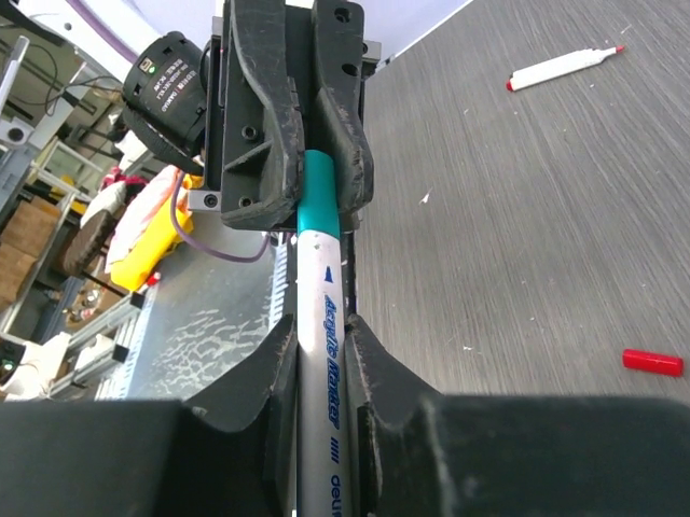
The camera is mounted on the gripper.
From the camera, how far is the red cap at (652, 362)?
Around 29.2 centimetres
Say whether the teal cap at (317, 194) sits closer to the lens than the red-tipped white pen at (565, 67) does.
Yes
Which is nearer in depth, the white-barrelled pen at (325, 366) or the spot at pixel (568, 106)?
The white-barrelled pen at (325, 366)
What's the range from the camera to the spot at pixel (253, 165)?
Around 18.0 centimetres
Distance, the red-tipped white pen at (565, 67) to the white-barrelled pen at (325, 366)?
Around 47.8 centimetres
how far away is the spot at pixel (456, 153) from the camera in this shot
Around 52.3 centimetres
